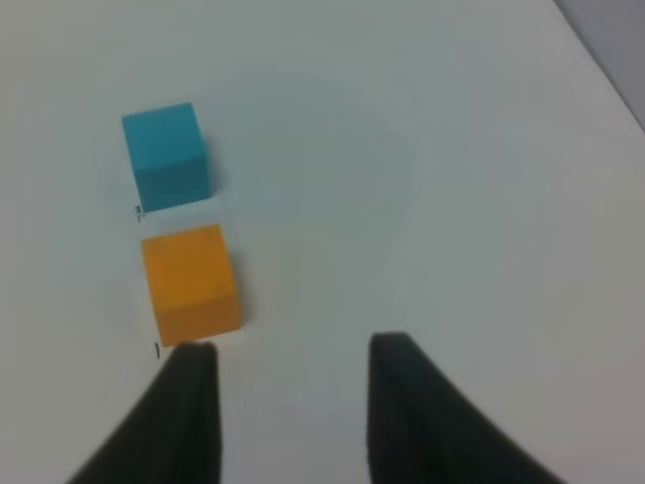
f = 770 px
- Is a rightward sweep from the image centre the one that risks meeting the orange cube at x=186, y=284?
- No.
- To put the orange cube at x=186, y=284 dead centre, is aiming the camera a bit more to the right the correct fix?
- No.
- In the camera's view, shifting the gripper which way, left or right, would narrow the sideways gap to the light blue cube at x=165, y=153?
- Left.
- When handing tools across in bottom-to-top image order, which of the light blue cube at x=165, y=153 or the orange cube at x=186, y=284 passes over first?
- The orange cube.
